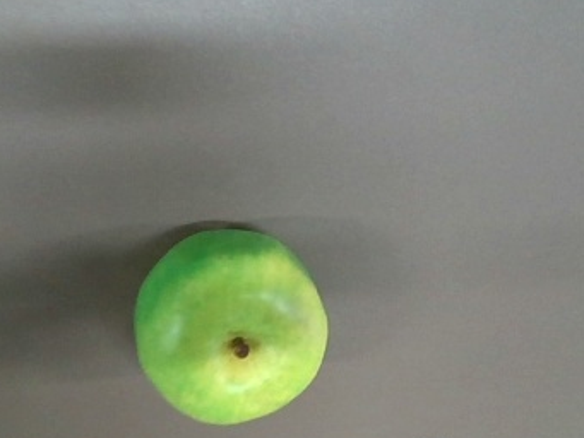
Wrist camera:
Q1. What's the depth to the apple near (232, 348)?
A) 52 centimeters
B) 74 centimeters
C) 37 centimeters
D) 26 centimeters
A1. D

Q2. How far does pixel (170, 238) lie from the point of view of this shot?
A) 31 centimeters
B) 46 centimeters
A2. A

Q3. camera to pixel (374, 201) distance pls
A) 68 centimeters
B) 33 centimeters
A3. B

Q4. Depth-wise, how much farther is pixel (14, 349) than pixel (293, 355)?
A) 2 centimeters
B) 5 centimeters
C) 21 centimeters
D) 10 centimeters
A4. B

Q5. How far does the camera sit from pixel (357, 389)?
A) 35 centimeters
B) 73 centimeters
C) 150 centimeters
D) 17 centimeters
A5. A

